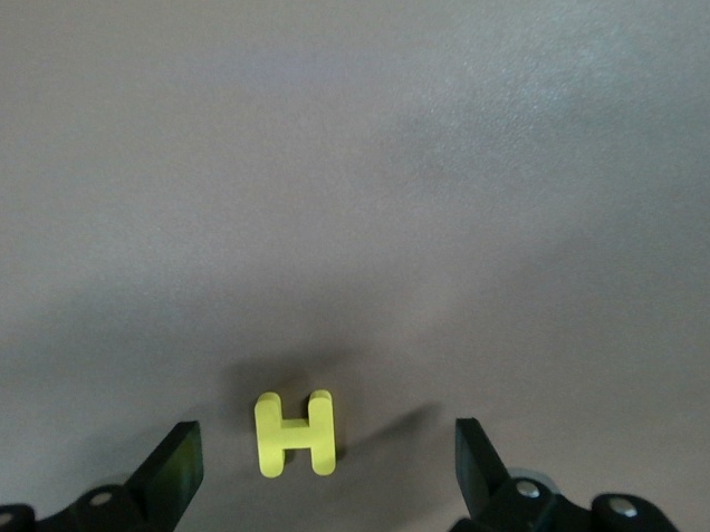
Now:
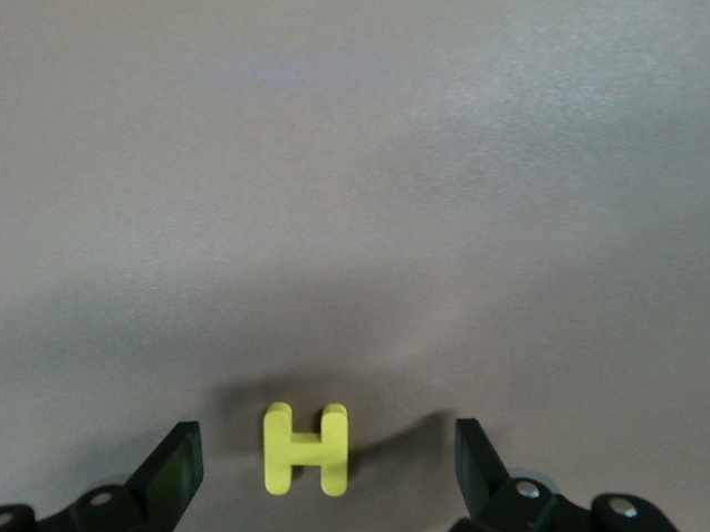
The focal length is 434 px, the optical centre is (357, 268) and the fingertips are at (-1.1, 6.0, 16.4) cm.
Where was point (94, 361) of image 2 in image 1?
[93, 365]
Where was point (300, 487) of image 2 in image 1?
[293, 469]
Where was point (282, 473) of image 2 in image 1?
[275, 457]
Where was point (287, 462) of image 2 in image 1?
[279, 447]
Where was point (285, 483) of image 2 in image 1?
[278, 466]
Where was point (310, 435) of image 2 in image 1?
[299, 420]
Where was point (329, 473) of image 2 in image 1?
[319, 454]
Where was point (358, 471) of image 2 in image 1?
[346, 451]
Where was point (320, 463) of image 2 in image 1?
[310, 445]
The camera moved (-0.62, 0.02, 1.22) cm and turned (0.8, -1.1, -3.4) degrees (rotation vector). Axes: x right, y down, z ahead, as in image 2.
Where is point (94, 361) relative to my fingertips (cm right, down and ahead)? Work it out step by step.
In image 1: (93, 365)
Lens distortion: small
Corrected for the turn = (93, 365) rotated by (-0.8, 1.1, 3.4) degrees = (98, 355)
Shift in y = 355 - 361 = -6 px, too small to triangulate
Depth: about 15.9 cm
Right of the camera: about -9.8 cm
Down from the camera: about 3.5 cm
From the fingertips = (right, down, depth) - fingertips = (-9.8, 3.5, 15.9) - (-1.1, 6.0, 16.4) = (-8.7, -2.5, -0.5) cm
Would closing now pinch that exact spot? no
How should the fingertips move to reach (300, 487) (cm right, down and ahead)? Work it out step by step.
In image 1: (293, 469)
Lens distortion: small
Corrected for the turn = (293, 469) rotated by (-0.8, 1.1, 3.4) degrees = (289, 472)
Shift in y = 472 - 487 = -15 px
Pixels from centre = 472 - 268 = 204 px
Depth = (focal length * move down - pixels from centre * move ahead) / shift = (434 * 0.02 - 204 * 1.22) / (-15) = (8.68 - 248.88) / (-15) = -240.2 / (-15) = 16.0 cm
Right of the camera = (x - centre x) * depth / focal length = (300 - 357) * 16.0 / 434 = -2.1 cm
Down from the camera = (y - centre y) * depth / focal length = (487 - 268) * 16.0 / 434 = 8.1 cm
From the fingertips = (right, down, depth) - fingertips = (-2.1, 8.1, 16.0) - (-1.1, 6.0, 16.4) = (-1.0, 2.1, -0.4) cm
Would closing now pinch that exact spot? no
